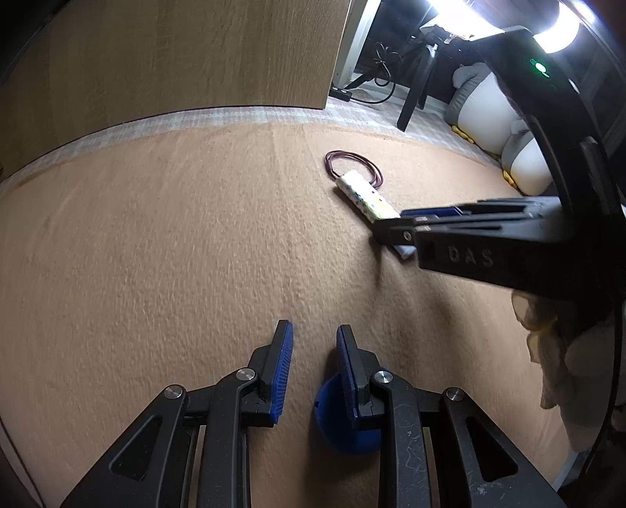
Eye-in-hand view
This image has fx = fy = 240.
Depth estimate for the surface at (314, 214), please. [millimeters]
172mm.
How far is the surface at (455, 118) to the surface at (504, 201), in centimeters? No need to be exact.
39cm.
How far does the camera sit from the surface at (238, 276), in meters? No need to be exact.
0.14m.
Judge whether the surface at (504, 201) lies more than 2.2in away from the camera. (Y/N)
Y.
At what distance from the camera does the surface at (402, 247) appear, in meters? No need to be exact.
0.16m.
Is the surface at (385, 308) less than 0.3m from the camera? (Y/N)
Y.
